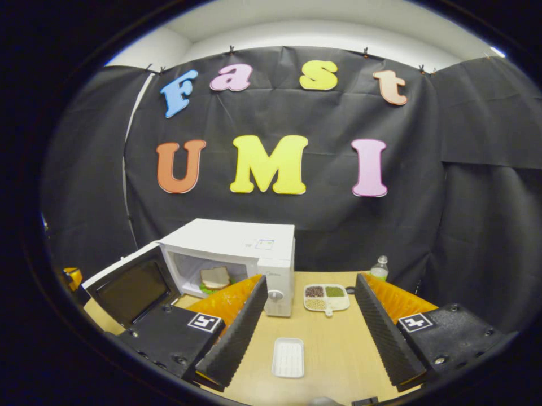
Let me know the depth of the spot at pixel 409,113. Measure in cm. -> 60.9 centimetres.
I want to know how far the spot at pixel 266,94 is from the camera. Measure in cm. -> 75.8 centimetres.
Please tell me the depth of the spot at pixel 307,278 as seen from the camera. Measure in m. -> 0.644 metres.
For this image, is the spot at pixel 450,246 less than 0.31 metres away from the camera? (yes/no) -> No.
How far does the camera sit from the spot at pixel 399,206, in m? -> 0.701 metres.
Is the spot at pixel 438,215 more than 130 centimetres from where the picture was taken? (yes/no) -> No.
